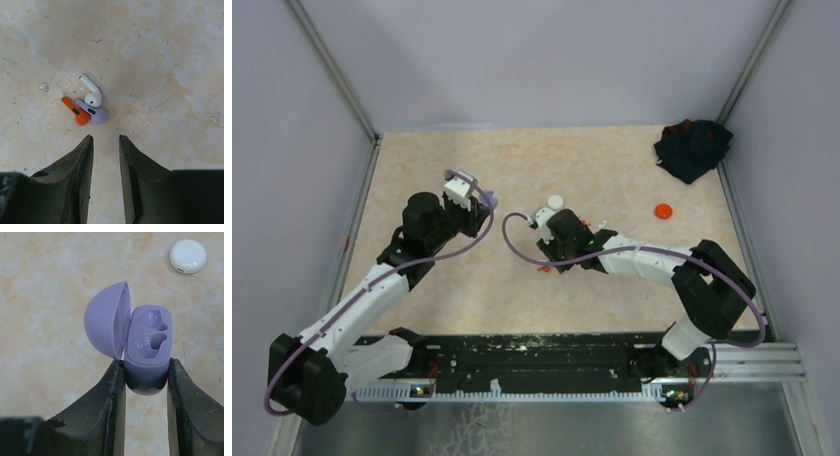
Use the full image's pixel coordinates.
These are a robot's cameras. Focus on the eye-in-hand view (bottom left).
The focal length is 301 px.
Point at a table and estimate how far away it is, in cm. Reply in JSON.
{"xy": [35, 259], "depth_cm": 40.8}
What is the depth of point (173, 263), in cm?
39.5
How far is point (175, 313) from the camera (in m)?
0.380
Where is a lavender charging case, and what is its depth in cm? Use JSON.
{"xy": [149, 339], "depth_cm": 13.6}
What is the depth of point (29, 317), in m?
0.373
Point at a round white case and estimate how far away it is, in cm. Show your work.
Pixel: (188, 257)
Edges: (169, 256), (206, 256)
Apparent size = 206 - 169 = 37 px
Physical size ≈ 5.0 cm
Depth = focal length × physical size / apparent size = 301 × 5.0 / 37 = 40.7 cm
